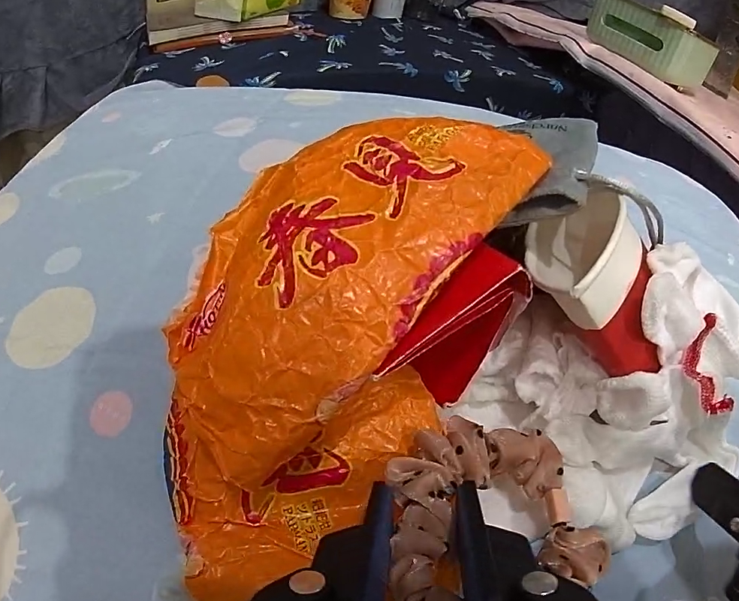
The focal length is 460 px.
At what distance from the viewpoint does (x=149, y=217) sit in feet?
0.795

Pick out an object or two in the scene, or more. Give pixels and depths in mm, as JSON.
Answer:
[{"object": "orange plastic bag", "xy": [331, 306], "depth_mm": 117}, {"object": "brown dotted scrunchie", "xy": [496, 457], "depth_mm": 127}, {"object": "table", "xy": [46, 246], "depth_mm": 225}, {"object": "red-and-white paper cup", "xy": [601, 276], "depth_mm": 129}]

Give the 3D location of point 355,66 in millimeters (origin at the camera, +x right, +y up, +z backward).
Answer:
(-24, 293, -526)

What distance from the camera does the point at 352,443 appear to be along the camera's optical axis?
0.132 meters

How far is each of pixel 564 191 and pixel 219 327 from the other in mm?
116

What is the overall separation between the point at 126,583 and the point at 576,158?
0.227 metres

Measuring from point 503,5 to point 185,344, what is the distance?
98.0 cm

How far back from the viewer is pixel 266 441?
0.109 meters

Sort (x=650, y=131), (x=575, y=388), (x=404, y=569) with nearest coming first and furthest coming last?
1. (x=404, y=569)
2. (x=575, y=388)
3. (x=650, y=131)

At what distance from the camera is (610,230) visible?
0.134 meters

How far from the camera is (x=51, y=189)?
0.883 ft

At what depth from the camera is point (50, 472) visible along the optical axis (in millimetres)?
136

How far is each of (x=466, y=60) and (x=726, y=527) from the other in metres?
0.679

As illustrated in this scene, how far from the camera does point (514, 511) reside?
0.128 m

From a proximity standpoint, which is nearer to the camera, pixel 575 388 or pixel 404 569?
pixel 404 569

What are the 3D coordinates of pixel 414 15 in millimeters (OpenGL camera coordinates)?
(73, 592, -820)

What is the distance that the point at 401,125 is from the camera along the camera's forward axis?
15.0 centimetres

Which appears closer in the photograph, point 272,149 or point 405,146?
point 405,146
